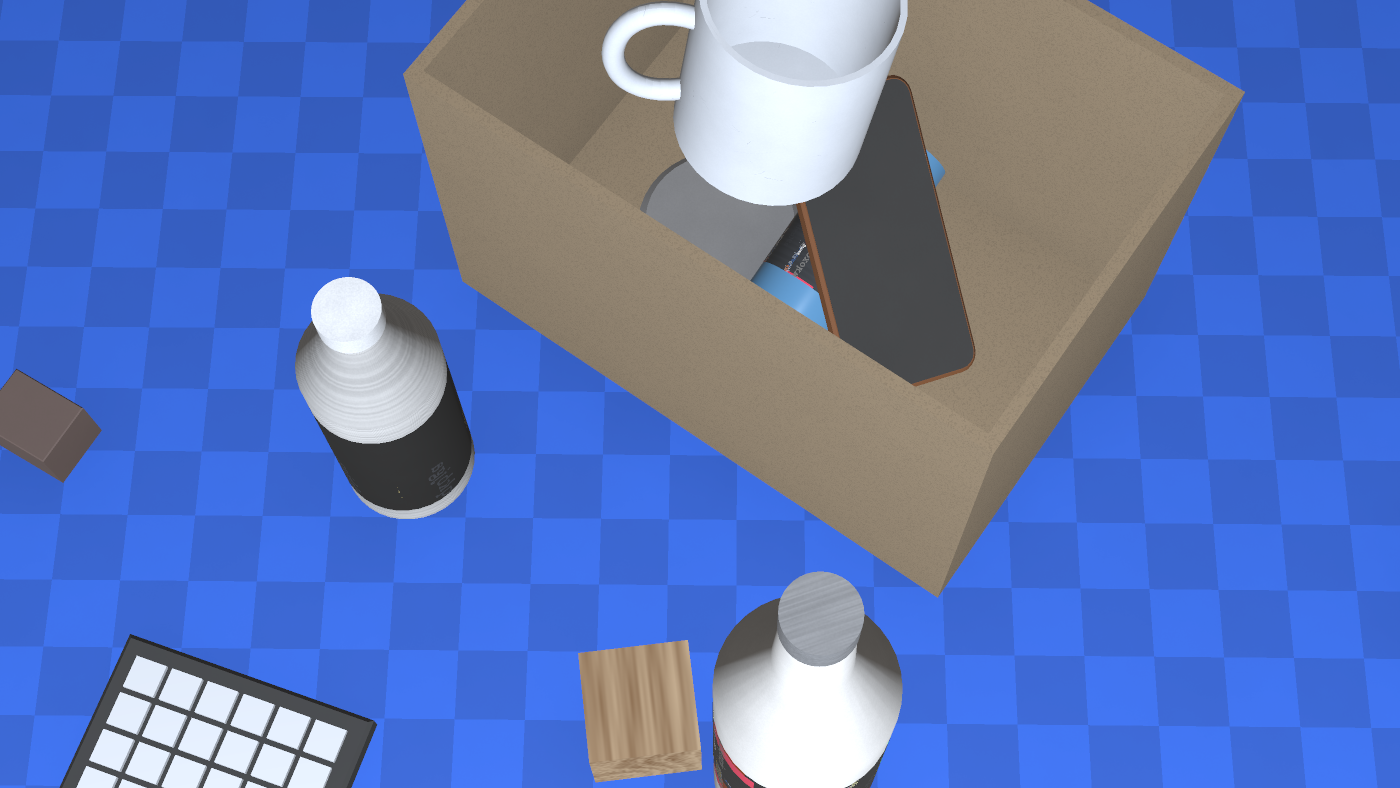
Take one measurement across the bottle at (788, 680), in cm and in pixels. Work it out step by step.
Real span ≈ 7.4 cm
Edge pixels: (713, 680), (901, 680)
Span in the image = 901 - 713 = 188 px
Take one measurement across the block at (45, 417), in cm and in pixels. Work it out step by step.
Real span ≈ 3.7 cm
Edge pixels: (22, 458), (60, 394)
Span in the image = √((60 - 22)² + (458 - 394)²) = 74 px
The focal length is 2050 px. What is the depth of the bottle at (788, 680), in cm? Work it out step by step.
Distance from the camera = focal length · real span / span in the image = 2050 · 7.4 / 188 = 80.7 cm
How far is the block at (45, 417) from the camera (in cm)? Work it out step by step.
Distance from the camera = focal length · real span / span in the image = 2050 · 3.7 / 74 = 102.5 cm
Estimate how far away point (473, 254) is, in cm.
103.4
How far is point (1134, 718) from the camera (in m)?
1.001
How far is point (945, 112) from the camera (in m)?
1.037
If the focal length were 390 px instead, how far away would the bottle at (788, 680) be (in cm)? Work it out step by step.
Distance from the camera = focal length · real span / span in the image = 390 · 7.4 / 188 = 15.4 cm
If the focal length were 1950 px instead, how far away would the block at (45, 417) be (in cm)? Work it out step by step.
Distance from the camera = focal length · real span / span in the image = 1950 · 3.7 / 74 = 97.5 cm
